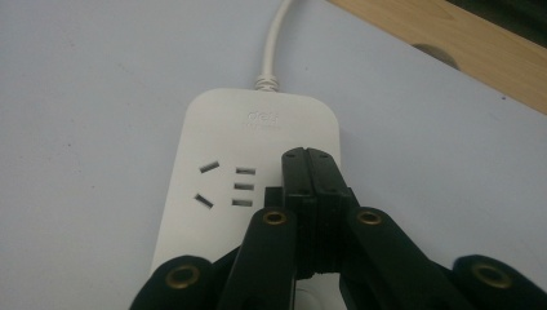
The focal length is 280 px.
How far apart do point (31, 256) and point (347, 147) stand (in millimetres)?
159

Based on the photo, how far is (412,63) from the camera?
0.191 m

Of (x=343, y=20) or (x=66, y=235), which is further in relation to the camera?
(x=343, y=20)

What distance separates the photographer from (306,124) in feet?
0.410

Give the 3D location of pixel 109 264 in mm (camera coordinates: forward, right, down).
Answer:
(122, -72, 48)

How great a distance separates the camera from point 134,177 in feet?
0.458

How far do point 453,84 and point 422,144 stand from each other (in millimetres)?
57

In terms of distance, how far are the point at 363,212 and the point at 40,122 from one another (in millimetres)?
168

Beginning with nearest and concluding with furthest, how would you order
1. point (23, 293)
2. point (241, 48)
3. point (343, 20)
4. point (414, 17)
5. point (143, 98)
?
point (23, 293), point (143, 98), point (241, 48), point (343, 20), point (414, 17)

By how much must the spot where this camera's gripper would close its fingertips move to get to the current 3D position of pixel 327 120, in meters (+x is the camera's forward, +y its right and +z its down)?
(0.015, 0.016, -0.022)

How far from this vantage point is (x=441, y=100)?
0.589ft

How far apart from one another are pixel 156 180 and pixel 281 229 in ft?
0.312

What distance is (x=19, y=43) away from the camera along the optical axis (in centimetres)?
16.8

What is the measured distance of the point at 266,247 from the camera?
0.061m

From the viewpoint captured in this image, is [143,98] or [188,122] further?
[143,98]

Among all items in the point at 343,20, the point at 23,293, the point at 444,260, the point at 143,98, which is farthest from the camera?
the point at 343,20

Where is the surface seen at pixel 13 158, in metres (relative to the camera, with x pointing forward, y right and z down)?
(0.138, -0.129, 0.002)

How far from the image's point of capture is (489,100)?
183 mm

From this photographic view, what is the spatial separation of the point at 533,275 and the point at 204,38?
224mm

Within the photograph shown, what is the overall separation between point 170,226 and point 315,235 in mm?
55

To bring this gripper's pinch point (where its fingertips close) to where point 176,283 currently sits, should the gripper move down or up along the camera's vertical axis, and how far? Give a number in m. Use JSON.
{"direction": "down", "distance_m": 0.019}

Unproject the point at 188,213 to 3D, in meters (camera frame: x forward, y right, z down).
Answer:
(0.104, -0.031, 0.022)

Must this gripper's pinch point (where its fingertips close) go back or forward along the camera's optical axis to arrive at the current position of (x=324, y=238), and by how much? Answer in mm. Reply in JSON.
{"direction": "back", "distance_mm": 37}

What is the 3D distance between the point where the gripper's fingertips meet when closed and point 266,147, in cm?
1.6

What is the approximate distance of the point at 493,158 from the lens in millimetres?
164

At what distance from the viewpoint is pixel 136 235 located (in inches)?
5.04

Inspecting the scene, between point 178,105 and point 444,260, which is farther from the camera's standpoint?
point 178,105
